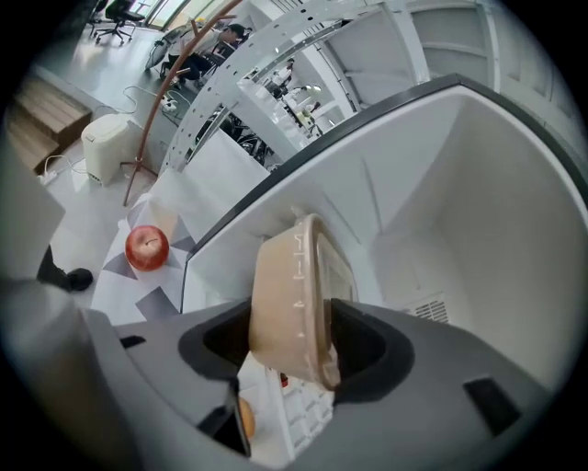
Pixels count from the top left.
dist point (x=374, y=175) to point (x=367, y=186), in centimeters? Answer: 1.3
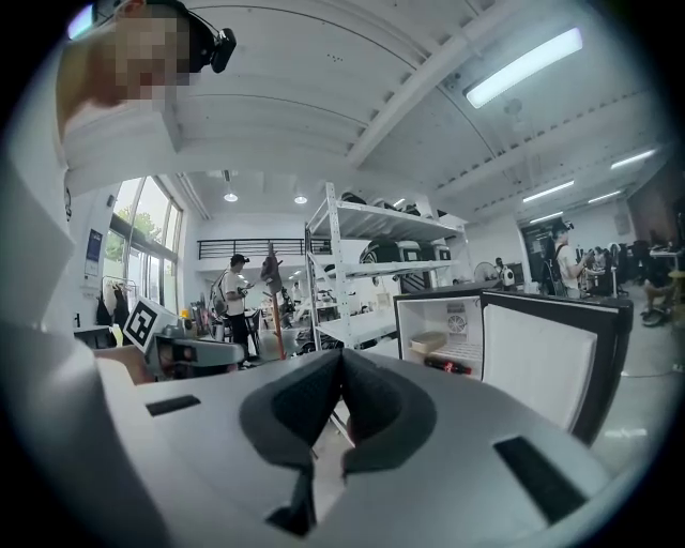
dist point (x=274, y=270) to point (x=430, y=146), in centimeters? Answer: 231.9
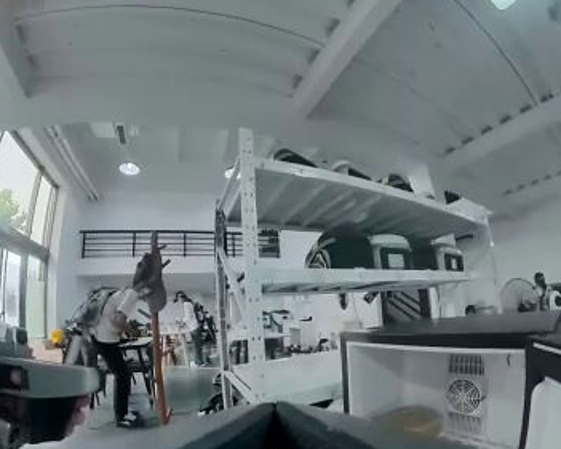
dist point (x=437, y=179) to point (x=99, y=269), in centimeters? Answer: 708.5
